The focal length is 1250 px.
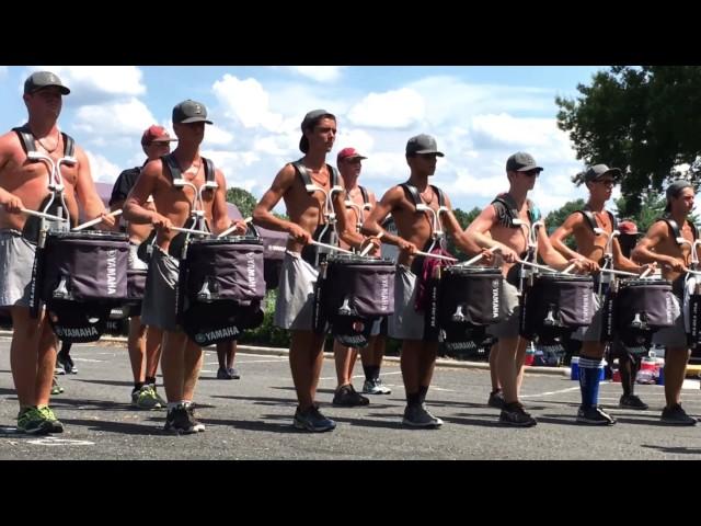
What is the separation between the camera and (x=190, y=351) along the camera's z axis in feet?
26.8

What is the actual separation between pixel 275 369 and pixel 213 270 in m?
9.34

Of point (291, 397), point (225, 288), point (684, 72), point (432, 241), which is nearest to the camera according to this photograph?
point (225, 288)

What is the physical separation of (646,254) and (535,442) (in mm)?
2935

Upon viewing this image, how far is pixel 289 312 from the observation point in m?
8.30

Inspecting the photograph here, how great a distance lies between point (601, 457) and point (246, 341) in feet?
50.3

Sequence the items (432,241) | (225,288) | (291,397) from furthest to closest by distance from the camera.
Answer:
(291,397), (432,241), (225,288)

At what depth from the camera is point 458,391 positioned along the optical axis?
13734 mm

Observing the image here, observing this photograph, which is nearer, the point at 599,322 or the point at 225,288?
the point at 225,288

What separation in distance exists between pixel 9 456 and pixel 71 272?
46.4 inches

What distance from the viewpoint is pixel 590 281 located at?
9586 millimetres

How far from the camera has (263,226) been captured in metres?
8.47

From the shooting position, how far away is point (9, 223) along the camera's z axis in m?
7.52

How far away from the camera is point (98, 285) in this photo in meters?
7.23

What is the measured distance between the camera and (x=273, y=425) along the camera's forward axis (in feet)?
28.5

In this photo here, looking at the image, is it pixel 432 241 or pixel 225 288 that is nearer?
pixel 225 288

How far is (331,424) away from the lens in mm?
8406

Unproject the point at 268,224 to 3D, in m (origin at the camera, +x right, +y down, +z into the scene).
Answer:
(-0.55, -0.26, 8.39)

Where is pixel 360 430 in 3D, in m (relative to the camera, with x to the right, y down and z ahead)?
(0.07, 1.16, 8.62)

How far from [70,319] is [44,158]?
1025 mm

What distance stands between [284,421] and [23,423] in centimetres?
214

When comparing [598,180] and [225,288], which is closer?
[225,288]

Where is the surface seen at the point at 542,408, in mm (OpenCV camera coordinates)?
(1831, 1383, 11867)
